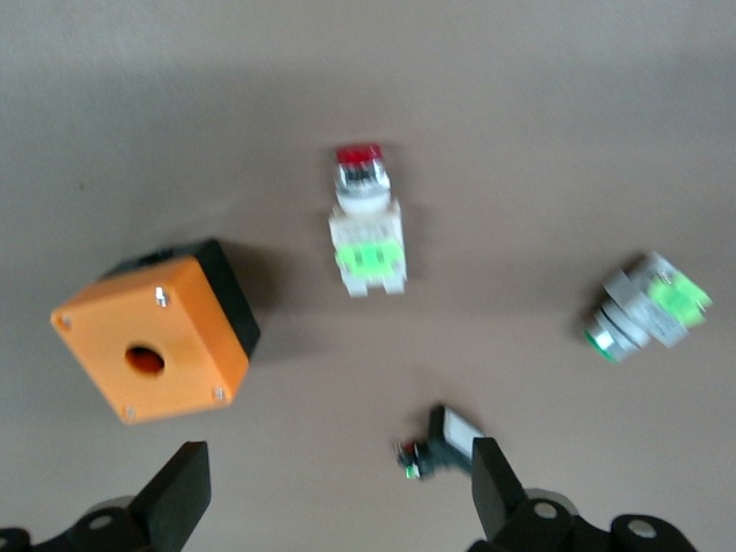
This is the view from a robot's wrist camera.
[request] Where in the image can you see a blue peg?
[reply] I can't answer that: there isn't a blue peg in the photo.
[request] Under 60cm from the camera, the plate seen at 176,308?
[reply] This photo doesn't show any plate.
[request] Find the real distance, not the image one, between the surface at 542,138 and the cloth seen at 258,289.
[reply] This photo doesn't show any cloth.
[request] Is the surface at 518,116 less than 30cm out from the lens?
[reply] Yes.
